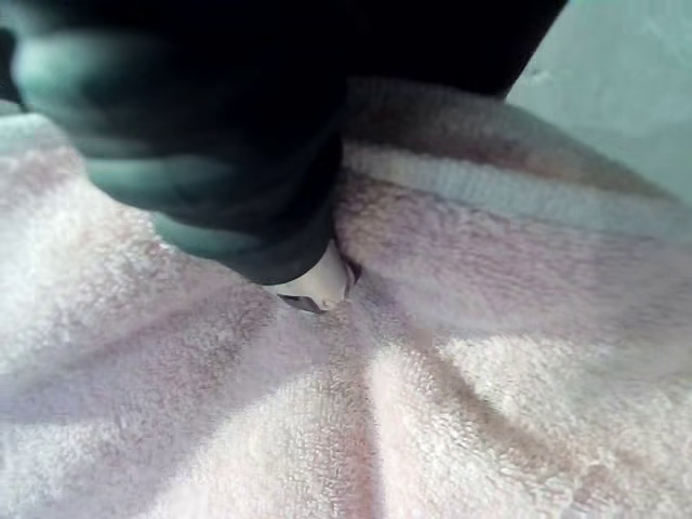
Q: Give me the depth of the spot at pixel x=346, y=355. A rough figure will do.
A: about 11 centimetres
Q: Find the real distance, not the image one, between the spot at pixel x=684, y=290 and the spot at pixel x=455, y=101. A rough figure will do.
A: about 11 centimetres
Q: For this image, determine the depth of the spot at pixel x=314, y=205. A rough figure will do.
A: about 7 centimetres
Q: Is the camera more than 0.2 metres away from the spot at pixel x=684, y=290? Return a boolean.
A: false
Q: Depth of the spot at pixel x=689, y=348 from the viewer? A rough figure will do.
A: about 11 centimetres
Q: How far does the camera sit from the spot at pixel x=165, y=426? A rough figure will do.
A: about 11 centimetres
